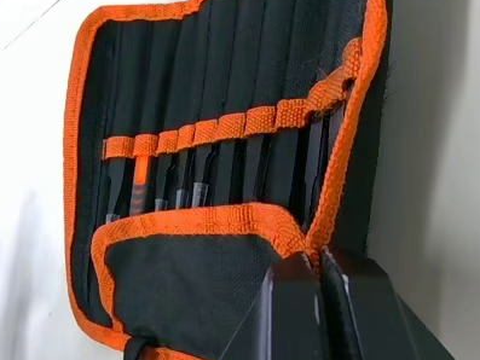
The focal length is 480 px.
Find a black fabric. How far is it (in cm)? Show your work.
Pixel: (189, 288)
Edges: (192, 236), (192, 354)
Apparent span = 354 - 236 = 118 px
Physical span ≈ 4.3 cm
Distance = focal length * physical span / apparent span = 480 * 4.3 / 118 = 17.5 cm
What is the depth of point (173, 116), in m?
0.21
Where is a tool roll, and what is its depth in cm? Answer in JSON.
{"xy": [224, 114], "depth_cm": 17.7}
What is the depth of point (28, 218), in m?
0.36
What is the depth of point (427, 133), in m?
0.13
